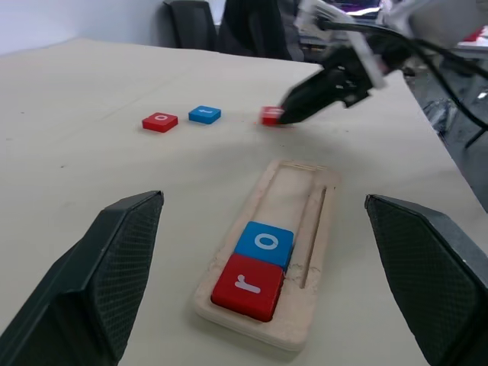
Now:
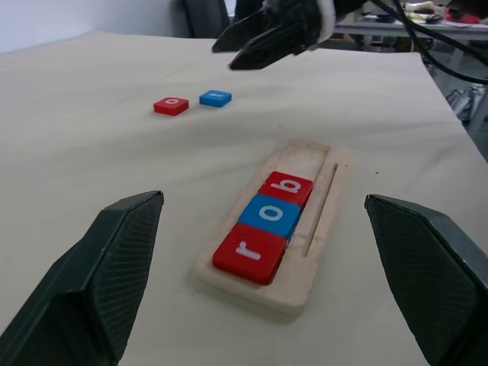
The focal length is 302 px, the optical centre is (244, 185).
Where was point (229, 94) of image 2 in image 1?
[219, 111]
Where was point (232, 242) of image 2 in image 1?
[230, 276]
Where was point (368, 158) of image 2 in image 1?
[358, 181]
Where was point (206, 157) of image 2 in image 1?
[198, 179]
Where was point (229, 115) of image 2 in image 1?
[219, 133]
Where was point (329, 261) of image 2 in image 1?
[325, 291]
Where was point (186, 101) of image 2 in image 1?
[175, 118]
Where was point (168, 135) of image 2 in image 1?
[158, 154]
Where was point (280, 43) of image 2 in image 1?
moved
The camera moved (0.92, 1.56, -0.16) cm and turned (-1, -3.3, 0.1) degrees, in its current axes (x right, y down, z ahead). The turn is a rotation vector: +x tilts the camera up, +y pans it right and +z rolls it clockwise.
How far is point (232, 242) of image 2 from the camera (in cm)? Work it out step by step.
Same point in image 1: (230, 276)
Lens distortion: small
Corrected for the turn = (230, 276) rotated by (1, 3.3, -0.1) degrees = (248, 270)
Disparity in y = 270 - 242 = 28 px
Pixels from centre = 270 - 185 = 85 px
Depth = (focal length * move down - pixels from centre * move ahead) / disparity = (302 * 1.56 - 85 * (-0.16)) / 28 = (471.12 - (-13.6)) / 28 = 484.72 / 28 = 17.3 cm
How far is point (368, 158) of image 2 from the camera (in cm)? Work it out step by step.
Same point in image 1: (358, 181)
Lens distortion: small
Corrected for the turn = (358, 181) rotated by (1, 3.3, -0.1) degrees = (378, 175)
Disparity in y = 175 - 158 = 17 px
Pixels from centre = 175 - 185 = -10 px
Depth = (focal length * move down - pixels from centre * move ahead) / disparity = (302 * 1.56 - (-10) * (-0.16)) / 17 = (471.12 - 1.6) / 17 = 469.52 / 17 = 27.6 cm
